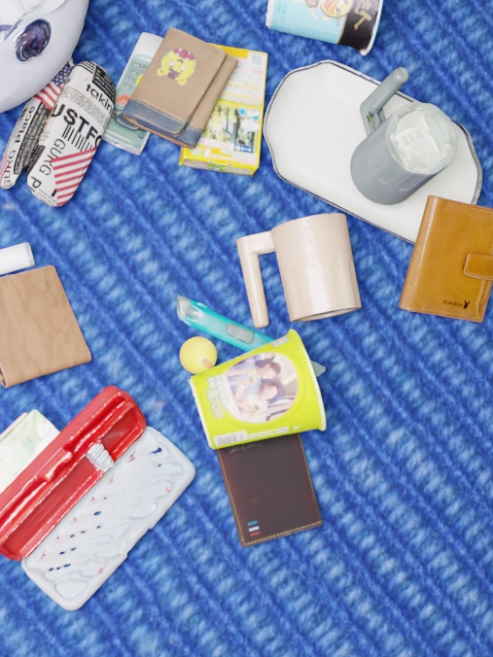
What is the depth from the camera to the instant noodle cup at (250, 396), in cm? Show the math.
Edges: (197, 410), (316, 376)
Physical span across the line of sight ≈ 13.0 cm
Span in the image = sqrt((316 - 197)^2 + (410 - 376)^2) = 124 px
Focal length ≈ 890 px
Distance = focal length * physical span / span in the image = 890 * 13.0 / 124 = 93.3 cm
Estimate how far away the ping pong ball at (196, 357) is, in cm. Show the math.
Edges: (179, 355), (217, 355)
Physical span across the line of sight ≈ 4.2 cm
Span in the image = 217 - 179 = 38 px
Distance = focal length * physical span / span in the image = 890 * 4.2 / 38 = 98.4 cm
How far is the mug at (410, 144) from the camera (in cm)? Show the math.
Edges: (357, 190), (443, 111)
Physical span across the line of sight ≈ 12.5 cm
Span in the image = sqrt((443 - 357)^2 + (190 - 111)^2) = 117 px
Distance = focal length * physical span / span in the image = 890 * 12.5 / 117 = 95.1 cm
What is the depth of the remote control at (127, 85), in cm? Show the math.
Edges: (153, 34), (121, 149)
Physical span across the line of sight ≈ 13.4 cm
Span in the image = sqrt((153 - 121)^2 + (149 - 34)^2) = 119 px
Distance = focal length * physical span / span in the image = 890 * 13.4 / 119 = 100.2 cm
